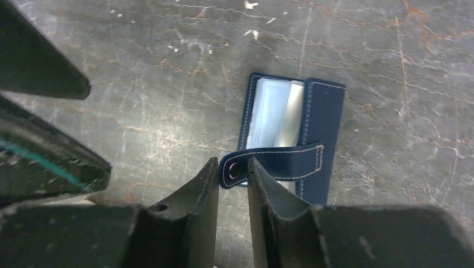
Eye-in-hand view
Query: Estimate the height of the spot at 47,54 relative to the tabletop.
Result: 10.2 cm
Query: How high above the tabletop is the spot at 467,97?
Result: 0.0 cm
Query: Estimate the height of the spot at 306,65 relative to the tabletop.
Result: 0.0 cm
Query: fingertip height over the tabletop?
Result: 7.4 cm
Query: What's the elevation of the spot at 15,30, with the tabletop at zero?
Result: 11.3 cm
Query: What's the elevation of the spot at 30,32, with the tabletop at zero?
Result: 10.9 cm
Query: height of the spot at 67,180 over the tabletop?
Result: 14.4 cm
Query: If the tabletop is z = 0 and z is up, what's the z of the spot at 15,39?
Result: 11.2 cm
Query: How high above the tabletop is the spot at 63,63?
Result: 9.6 cm
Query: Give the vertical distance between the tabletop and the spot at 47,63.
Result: 10.1 cm
